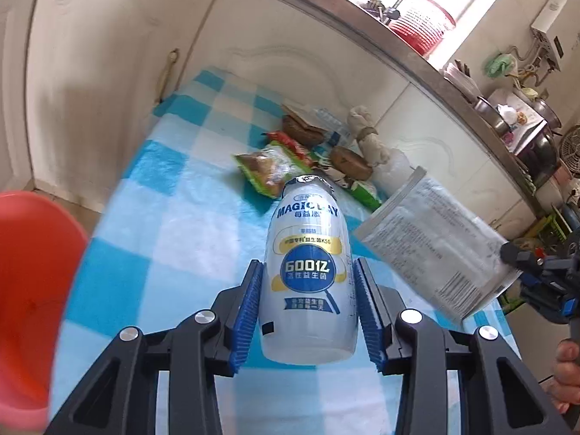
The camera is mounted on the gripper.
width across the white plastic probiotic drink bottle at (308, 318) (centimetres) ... 3.7
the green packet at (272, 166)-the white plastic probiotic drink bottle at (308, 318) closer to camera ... white plastic probiotic drink bottle
